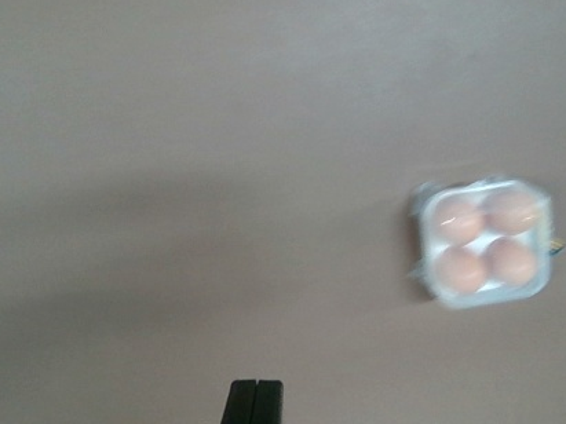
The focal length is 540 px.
Pixel (x=496, y=229) is how far from the camera? (in inches) Digits only. Answer: 18.1
camera to pixel (x=277, y=125) distance pls
(in inches) Digits only. Answer: 18.4
What distance is pixel (x=207, y=421) from the camera at? (in inches) Digits only. Answer: 20.2
How far into the scene is pixel (x=75, y=231), counting from the camera? (in inches) Digits only. Answer: 18.4
Please tell me the depth of pixel (x=92, y=208) as seen from the camera. (in inches) Digits only. Answer: 18.3
